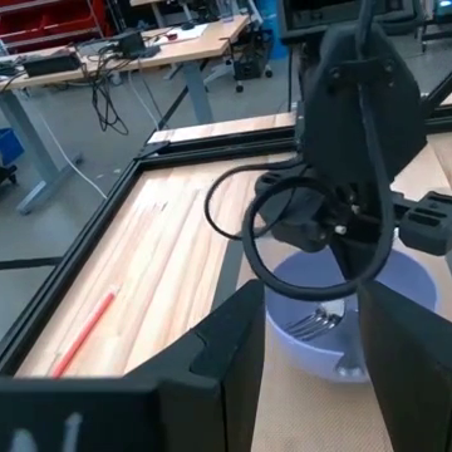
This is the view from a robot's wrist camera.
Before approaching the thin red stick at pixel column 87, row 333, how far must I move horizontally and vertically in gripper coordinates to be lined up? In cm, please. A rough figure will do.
Shift 24 cm left and 22 cm down.
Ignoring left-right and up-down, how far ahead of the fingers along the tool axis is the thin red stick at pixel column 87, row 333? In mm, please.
Around 309 mm to go.
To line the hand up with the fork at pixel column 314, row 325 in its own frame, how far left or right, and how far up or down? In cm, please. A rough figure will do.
Move 2 cm right and 16 cm down.
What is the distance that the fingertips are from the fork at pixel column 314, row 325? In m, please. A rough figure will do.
I estimate 0.28 m.
